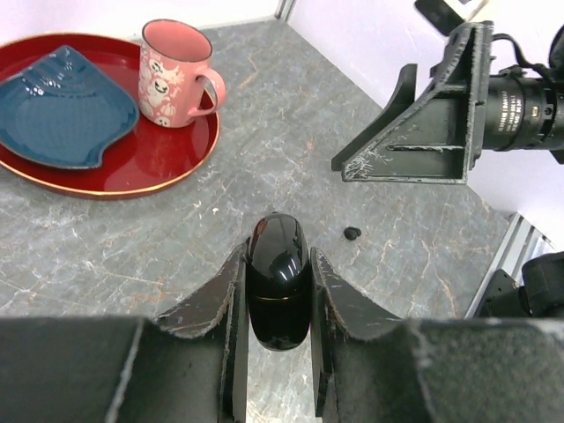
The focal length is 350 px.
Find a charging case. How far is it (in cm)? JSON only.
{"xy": [278, 295], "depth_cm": 11.8}
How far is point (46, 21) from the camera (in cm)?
50.5
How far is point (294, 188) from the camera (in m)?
0.538
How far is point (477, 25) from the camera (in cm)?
20.6
